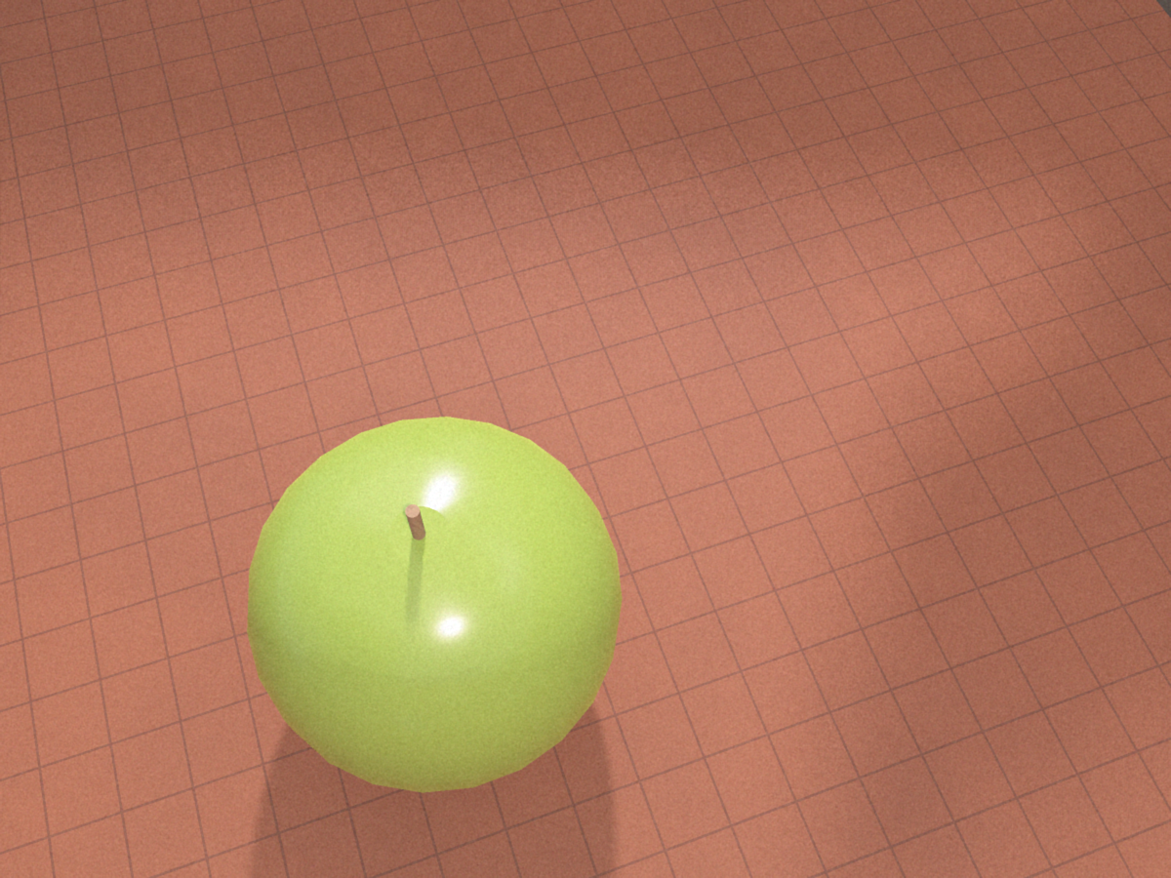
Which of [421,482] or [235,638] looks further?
[235,638]

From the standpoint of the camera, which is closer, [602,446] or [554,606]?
[554,606]

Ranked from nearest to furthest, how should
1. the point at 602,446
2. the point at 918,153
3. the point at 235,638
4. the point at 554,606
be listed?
the point at 554,606 < the point at 235,638 < the point at 602,446 < the point at 918,153

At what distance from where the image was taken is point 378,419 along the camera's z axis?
0.30 m

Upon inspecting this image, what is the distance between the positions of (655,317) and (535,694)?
5.26 inches

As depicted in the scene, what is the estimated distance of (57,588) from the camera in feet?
0.90

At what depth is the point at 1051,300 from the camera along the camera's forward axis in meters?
0.32

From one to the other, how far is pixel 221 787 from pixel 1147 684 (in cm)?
21.3

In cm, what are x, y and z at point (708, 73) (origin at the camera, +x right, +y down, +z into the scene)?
(3.8, -11.3, 35.6)

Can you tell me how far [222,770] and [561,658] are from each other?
94 mm

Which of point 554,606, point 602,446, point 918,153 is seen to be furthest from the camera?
point 918,153

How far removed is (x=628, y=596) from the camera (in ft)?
0.91

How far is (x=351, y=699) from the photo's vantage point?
0.673 ft

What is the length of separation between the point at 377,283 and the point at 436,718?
0.15 metres

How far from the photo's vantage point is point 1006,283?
321 mm

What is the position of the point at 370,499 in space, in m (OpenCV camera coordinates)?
(-0.040, 0.011, 0.212)

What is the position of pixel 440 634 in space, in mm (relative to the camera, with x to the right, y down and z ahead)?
(-25, 34, 202)

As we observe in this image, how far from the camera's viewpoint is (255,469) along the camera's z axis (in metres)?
0.29

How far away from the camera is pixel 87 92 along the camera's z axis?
1.141 feet

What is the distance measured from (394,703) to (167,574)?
10.0 cm

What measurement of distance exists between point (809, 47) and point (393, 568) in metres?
0.24

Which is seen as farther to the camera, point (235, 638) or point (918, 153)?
point (918, 153)

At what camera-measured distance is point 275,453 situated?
0.961 ft
